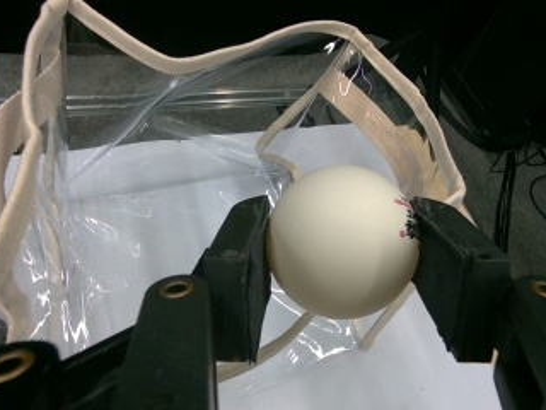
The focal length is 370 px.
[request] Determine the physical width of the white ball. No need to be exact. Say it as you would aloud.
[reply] three centimetres
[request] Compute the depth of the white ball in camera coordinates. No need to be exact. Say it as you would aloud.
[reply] nine centimetres
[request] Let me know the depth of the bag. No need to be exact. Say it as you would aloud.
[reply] thirty-eight centimetres
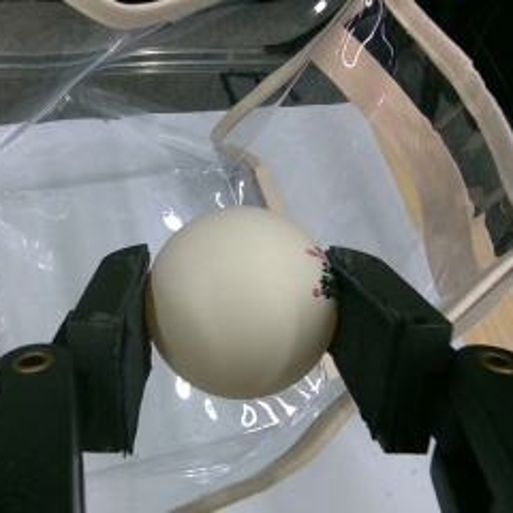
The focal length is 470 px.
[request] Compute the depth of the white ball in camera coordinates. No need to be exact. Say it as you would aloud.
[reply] eight centimetres
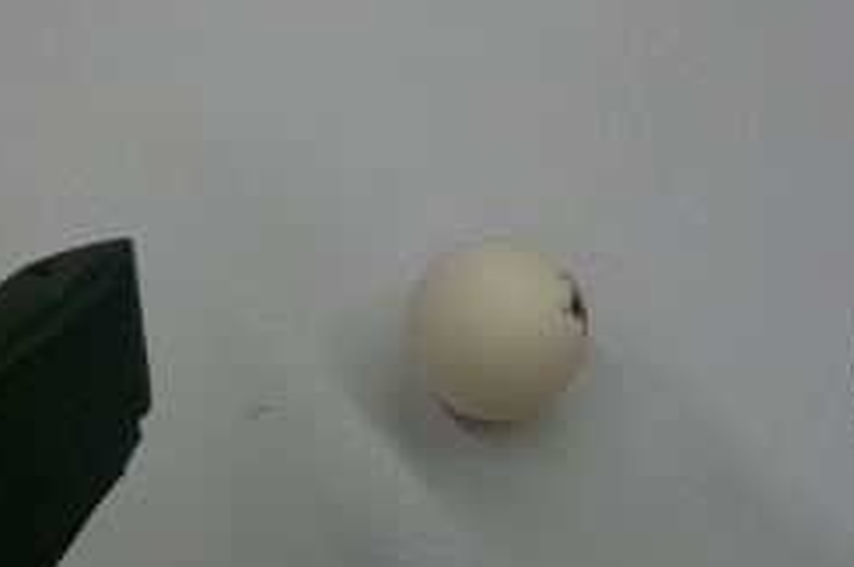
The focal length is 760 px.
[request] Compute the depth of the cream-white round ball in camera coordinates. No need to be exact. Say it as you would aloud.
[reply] fifteen centimetres
